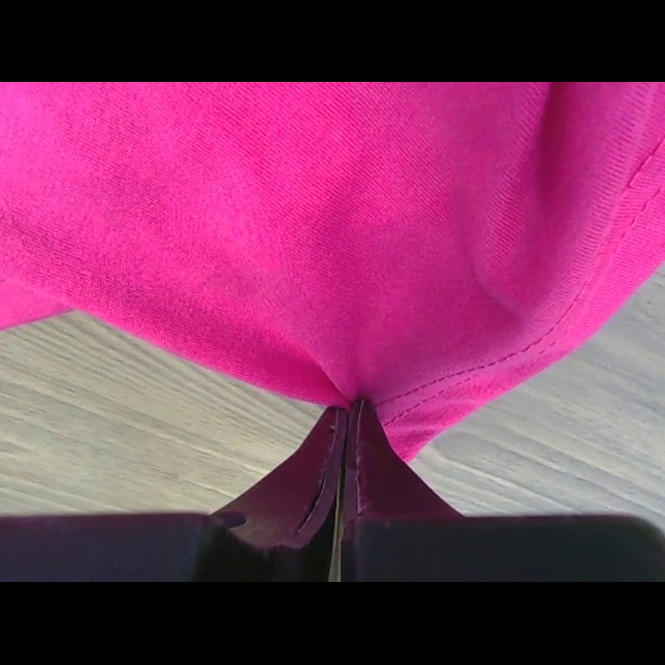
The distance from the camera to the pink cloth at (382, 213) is 113 mm.
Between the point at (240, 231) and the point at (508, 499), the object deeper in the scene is the point at (508, 499).
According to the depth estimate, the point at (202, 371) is 143 mm from the camera.
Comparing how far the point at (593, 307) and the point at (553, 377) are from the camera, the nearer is the point at (593, 307).
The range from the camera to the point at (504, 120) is 97 mm.
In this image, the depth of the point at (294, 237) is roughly 117 mm.
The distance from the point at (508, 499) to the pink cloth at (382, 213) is 114 mm.
